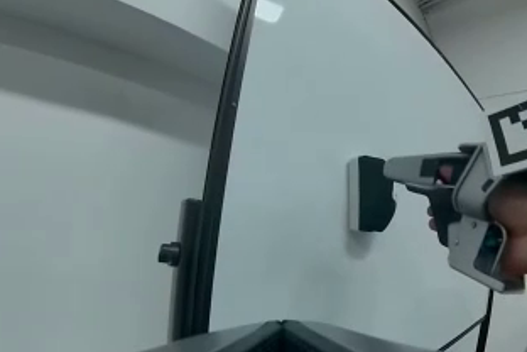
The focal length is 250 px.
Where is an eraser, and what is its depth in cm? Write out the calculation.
Position in the image: (374, 195)
Endpoints: (369, 156), (373, 232)
Apparent size = √((373 - 369)² + (232 - 156)²) = 76 px
Real size ≈ 11.4 cm
Depth = focal length · real size / apparent size = 250 · 11.4 / 76 = 37.5 cm
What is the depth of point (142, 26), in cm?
37.8
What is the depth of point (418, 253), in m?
0.504
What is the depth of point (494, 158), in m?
0.168
